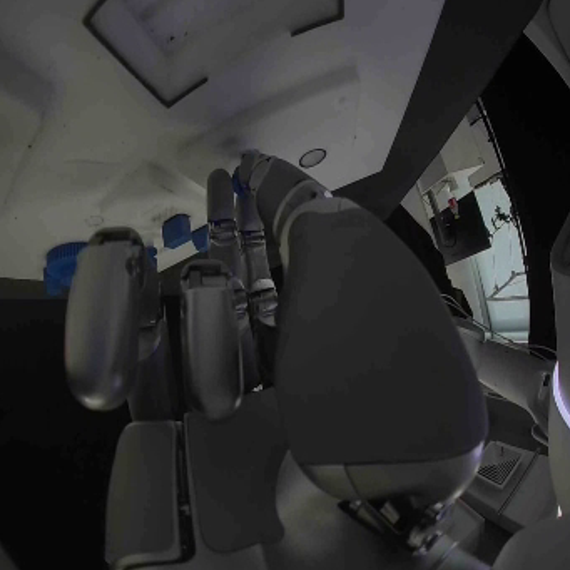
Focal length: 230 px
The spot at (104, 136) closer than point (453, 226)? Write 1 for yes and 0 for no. 1
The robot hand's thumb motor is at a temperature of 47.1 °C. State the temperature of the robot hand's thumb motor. 47.1 °C
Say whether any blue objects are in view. Yes, there are blue objects in view.
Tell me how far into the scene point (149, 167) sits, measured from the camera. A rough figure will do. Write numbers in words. one hundred twelve millimetres
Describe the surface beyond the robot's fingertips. It is a pale, whitish surface with some dark outlines marked on it.
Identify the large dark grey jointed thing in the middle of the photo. It is a robotic hand with several fingers.
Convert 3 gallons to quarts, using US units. 3 US gallons is equal to 12 quarts.
